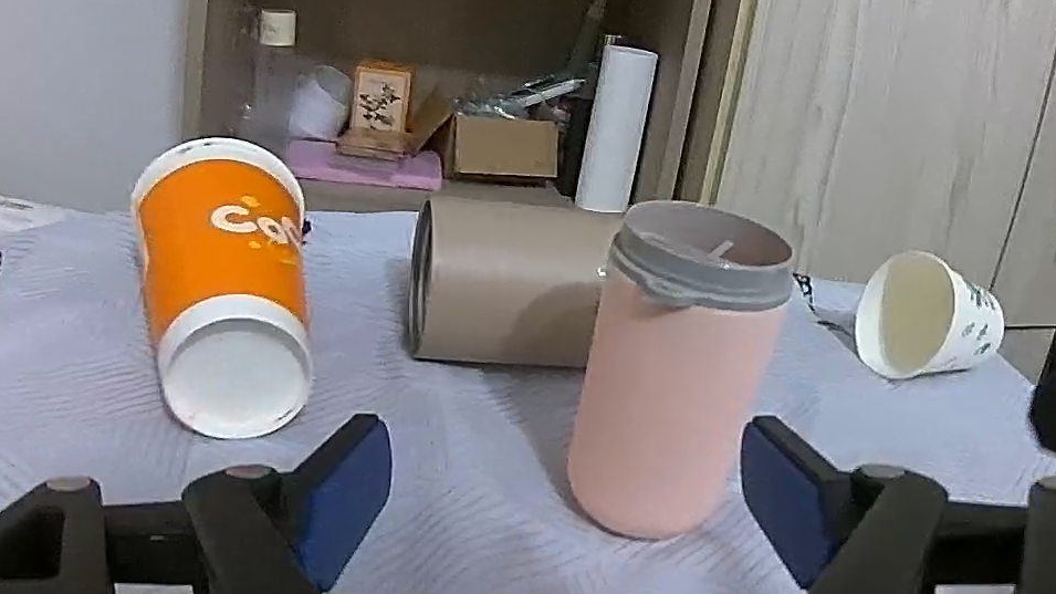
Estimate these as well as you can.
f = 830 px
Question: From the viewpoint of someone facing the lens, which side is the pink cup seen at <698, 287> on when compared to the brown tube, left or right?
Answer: Left.

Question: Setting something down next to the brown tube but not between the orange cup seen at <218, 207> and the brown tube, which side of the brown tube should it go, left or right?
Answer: Right.

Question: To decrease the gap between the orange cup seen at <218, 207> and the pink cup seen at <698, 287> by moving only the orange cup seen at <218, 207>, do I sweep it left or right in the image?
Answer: Right.

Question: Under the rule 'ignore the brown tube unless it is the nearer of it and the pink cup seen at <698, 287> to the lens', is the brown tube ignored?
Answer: Yes.

